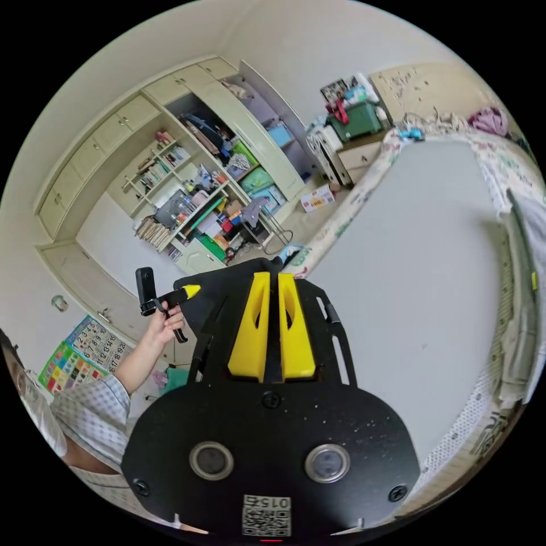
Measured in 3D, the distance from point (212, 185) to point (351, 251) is 2.337 meters.
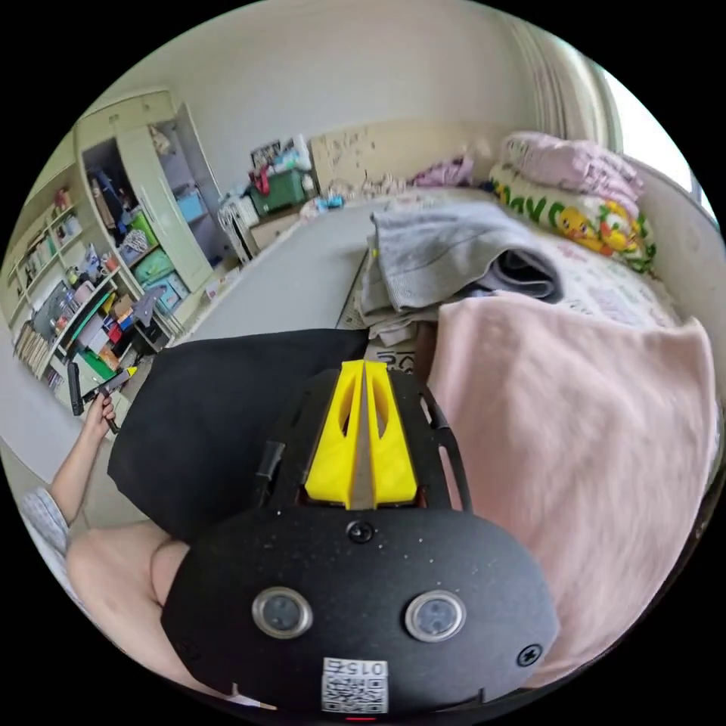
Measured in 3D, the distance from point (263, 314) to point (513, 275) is 0.556 meters.
